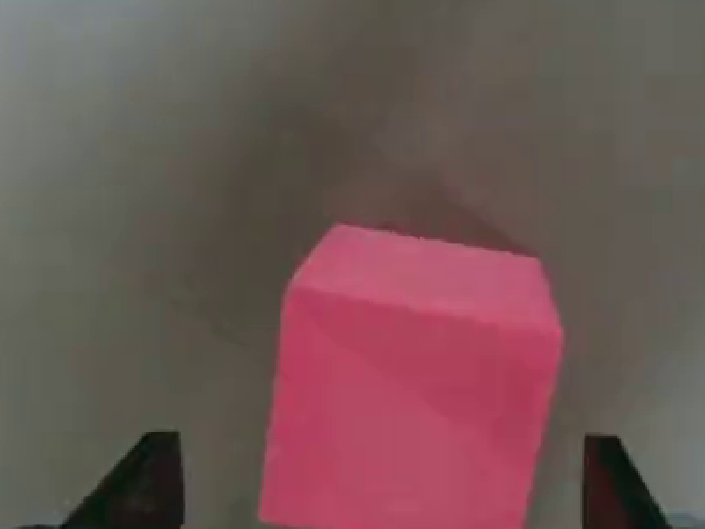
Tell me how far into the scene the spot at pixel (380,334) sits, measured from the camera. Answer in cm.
13.4 centimeters
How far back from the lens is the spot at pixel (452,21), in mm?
175 millimeters
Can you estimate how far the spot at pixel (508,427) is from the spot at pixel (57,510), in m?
0.170 meters
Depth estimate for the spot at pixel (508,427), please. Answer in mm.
135 millimeters
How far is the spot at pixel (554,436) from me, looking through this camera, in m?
0.201 meters
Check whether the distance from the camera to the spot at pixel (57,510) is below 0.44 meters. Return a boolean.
true
